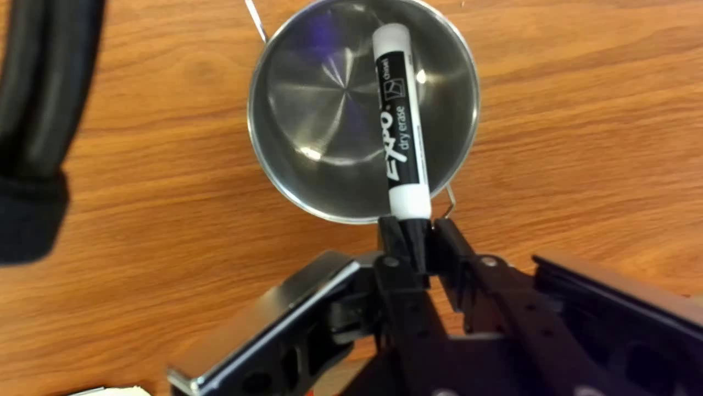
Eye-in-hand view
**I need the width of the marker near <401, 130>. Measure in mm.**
I'd put it at 16mm.

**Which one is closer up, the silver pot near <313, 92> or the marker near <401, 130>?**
Looks like the marker.

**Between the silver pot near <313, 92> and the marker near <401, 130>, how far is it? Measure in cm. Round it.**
Estimated: 7cm.

